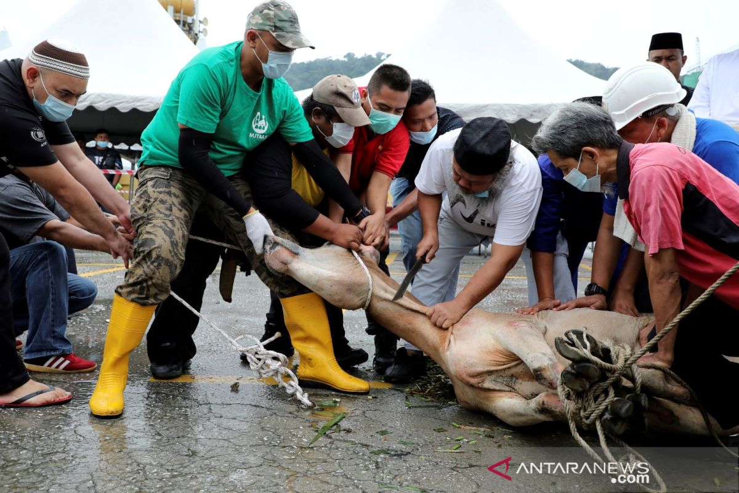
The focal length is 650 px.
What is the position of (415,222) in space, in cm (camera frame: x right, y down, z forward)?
(31, -16, 438)

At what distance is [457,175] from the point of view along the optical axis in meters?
3.29

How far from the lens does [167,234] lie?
314 cm

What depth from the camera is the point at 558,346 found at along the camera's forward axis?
7.97ft

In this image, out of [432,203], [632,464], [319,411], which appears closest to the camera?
[632,464]

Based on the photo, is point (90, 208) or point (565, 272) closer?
point (90, 208)

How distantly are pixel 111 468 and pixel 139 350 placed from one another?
1.99m

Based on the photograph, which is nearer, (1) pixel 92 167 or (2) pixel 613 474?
(2) pixel 613 474

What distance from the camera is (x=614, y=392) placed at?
2.48 meters

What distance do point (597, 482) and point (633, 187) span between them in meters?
1.14

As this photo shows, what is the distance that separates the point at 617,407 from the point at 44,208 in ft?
10.6

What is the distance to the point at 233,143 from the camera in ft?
11.2

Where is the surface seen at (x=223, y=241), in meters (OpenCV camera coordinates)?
(-0.87, -0.03, 3.88)

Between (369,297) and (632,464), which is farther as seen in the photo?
(369,297)

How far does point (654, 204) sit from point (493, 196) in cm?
111

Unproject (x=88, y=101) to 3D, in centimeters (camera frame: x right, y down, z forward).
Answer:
(-532, -275, 1227)

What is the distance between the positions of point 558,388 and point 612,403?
232 millimetres

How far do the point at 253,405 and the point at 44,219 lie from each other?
5.56 ft

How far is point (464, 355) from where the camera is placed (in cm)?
307

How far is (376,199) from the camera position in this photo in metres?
3.96

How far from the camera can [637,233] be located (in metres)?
3.03

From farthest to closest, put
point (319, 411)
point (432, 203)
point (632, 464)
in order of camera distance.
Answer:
point (432, 203), point (319, 411), point (632, 464)

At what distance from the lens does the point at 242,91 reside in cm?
330
